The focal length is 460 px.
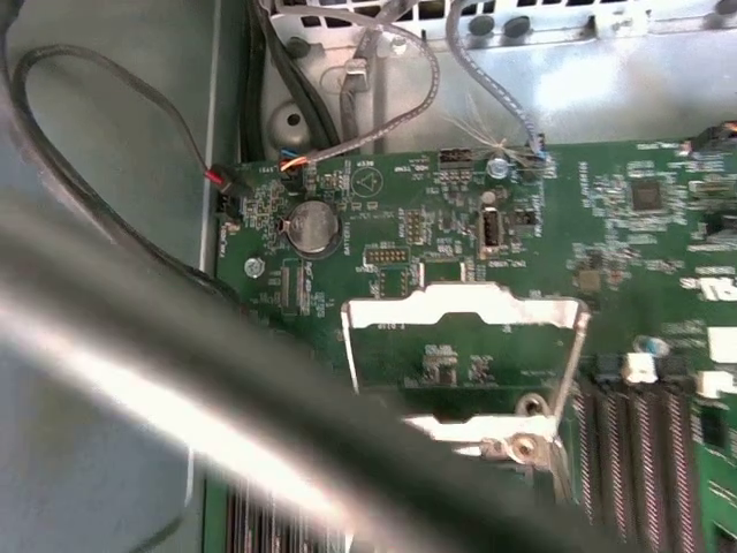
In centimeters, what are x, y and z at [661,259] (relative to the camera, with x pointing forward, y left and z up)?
(16.0, -10.4, 0.8)

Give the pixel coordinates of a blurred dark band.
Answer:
[174,381]

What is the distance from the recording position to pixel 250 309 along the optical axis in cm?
17.5

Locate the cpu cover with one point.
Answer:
[461,307]

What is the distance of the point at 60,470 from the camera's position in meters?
0.10

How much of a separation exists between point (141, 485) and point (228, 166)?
11.9 centimetres

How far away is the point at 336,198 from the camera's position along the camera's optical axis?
0.582ft

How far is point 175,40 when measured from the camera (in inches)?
6.11

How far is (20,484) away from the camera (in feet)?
0.31

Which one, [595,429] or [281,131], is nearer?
[595,429]

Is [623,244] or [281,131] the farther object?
[281,131]

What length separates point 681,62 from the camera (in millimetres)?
183

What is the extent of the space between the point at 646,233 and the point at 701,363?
4.8 centimetres

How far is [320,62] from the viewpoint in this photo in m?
0.20

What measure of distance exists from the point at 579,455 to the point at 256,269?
0.13 meters

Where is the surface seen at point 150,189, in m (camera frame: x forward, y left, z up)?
(0.143, 0.069, 0.029)

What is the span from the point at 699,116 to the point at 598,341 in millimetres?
103

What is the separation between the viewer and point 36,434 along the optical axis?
9.9 cm

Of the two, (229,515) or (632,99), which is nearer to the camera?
(229,515)
